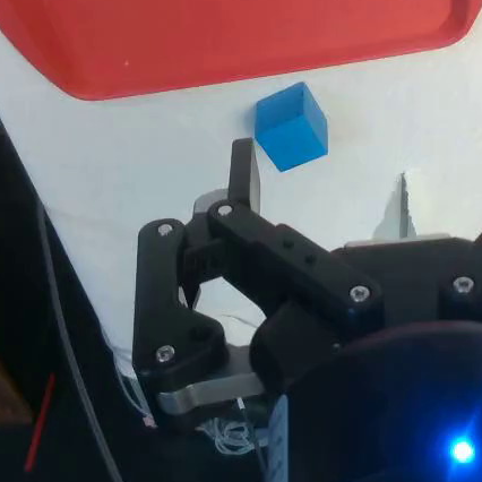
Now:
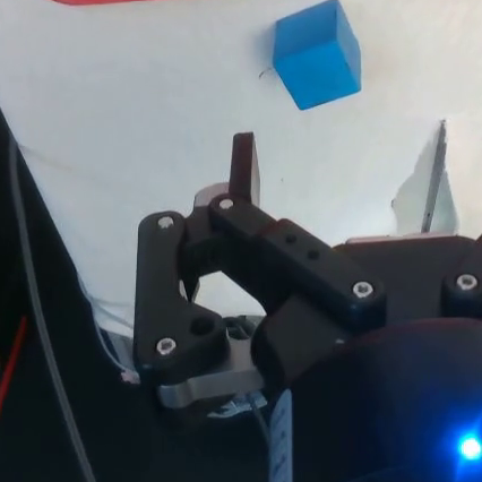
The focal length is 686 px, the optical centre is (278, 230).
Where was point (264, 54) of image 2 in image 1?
[247, 129]
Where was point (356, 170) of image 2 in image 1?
[336, 218]
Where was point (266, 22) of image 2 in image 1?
[248, 103]
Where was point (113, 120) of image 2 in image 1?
[127, 190]
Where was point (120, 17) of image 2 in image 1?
[130, 107]
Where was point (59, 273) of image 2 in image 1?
[82, 331]
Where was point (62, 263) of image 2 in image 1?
[85, 321]
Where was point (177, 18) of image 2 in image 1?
[176, 105]
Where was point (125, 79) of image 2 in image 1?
[135, 156]
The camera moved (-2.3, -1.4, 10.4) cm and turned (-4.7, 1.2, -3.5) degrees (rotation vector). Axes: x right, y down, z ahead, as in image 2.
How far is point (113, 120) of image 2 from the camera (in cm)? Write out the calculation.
Match in image 1: (127, 190)
Lens distortion: small
Corrected for the turn = (127, 190) rotated by (4.7, -1.2, 3.5) degrees = (115, 123)
Shift in y = 123 - 120 = 3 px, too small to triangulate
Depth ≈ 60.4 cm
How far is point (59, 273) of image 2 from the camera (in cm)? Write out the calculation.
Match in image 1: (82, 331)
Lens distortion: small
Corrected for the turn = (82, 331) rotated by (4.7, -1.2, 3.5) degrees = (64, 262)
Shift in y = 262 - 273 = -11 px
Pixels from centre = 262 - 230 = 32 px
Depth = (focal length · move down - pixels from centre · move ahead) / shift = (686 · (-1.4) - 32 · 10.4) / (-11) = (-960.4 - 332.8) / (-11) = -1293.2 / (-11) = 117.6 cm
